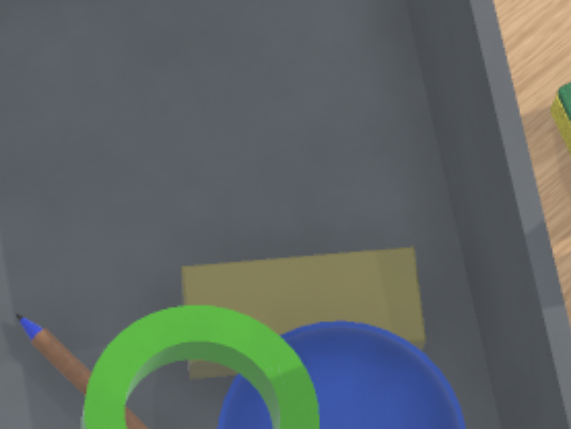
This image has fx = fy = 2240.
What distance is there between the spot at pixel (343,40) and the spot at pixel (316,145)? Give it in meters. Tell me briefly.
Best guess: 0.06 m.
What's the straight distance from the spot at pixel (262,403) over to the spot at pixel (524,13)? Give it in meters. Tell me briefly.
Close to 0.29 m.
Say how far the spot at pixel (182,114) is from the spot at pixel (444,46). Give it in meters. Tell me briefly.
It's about 0.16 m.
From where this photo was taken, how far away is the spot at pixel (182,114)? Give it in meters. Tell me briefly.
1.25 m from the camera.
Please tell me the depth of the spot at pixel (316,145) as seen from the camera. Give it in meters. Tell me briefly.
It's about 1.25 m away.
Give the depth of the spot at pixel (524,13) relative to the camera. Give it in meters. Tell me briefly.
I'd estimate 1.28 m.
